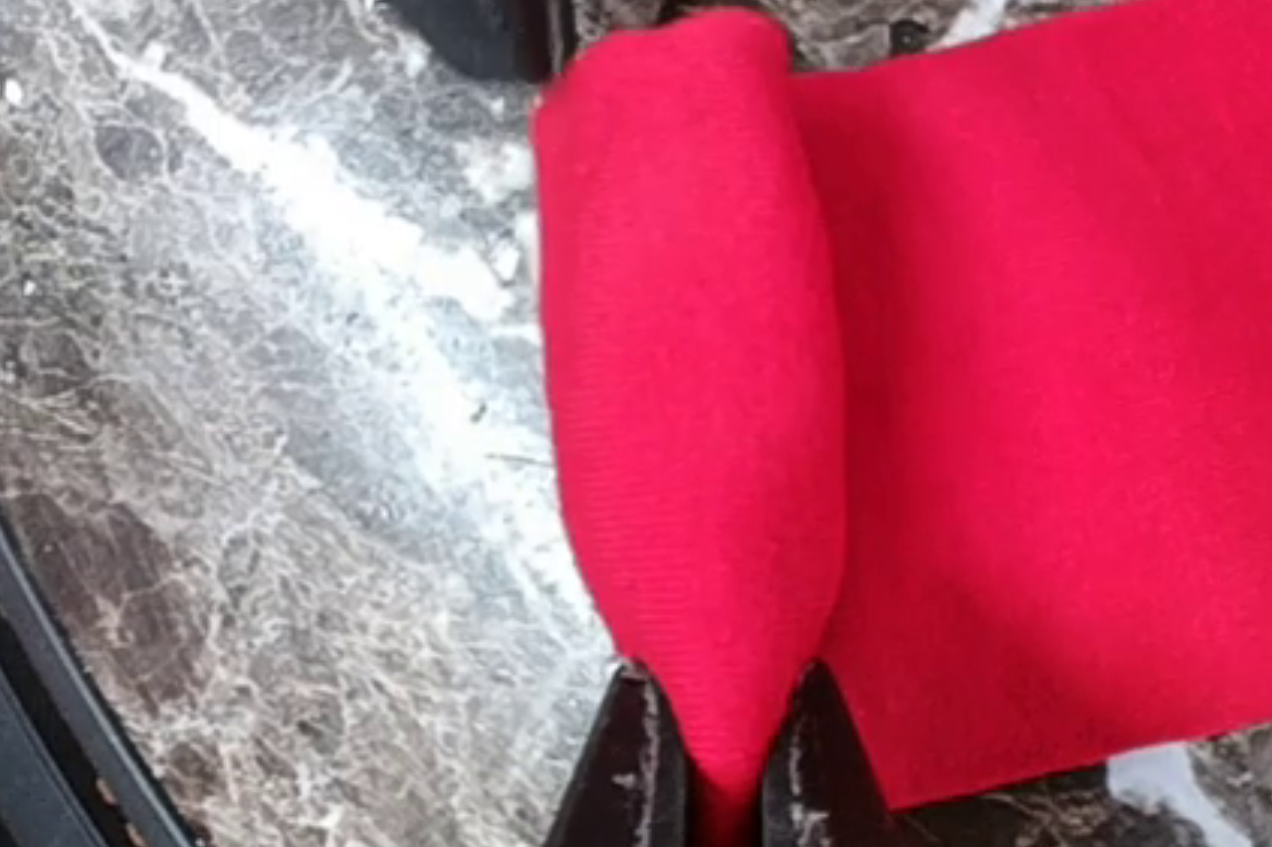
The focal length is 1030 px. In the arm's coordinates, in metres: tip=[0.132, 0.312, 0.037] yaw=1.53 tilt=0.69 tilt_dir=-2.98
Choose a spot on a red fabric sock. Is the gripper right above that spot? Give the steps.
Red fabric sock: pixel (1177, 366)
Going straight down, the gripper lands at: (716, 707)
Gap right in the image: about 0.044 m
Gap up in the image: about 0.028 m
Image right, in the arm's axes = (cos(yaw), sin(yaw)) = (cos(1.53), sin(1.53)) = (0.041, 0.999)
Image up, in the arm's axes = (-sin(yaw), cos(yaw)) = (-0.999, 0.041)
Move = gap right * image right + gap up * image up = 0.044 * (0.041, 0.999) + 0.028 * (-0.999, 0.041) = (-0.026, 0.045) m
Goal = tip + move = (0.132, 0.312) + (-0.026, 0.045) = (0.106, 0.357) m
Distance to move = sqrt((-0.026)^2 + 0.045^2) = 0.052 m
Lined up (within 0.02 m)? 0.052 >= 0.02, so no
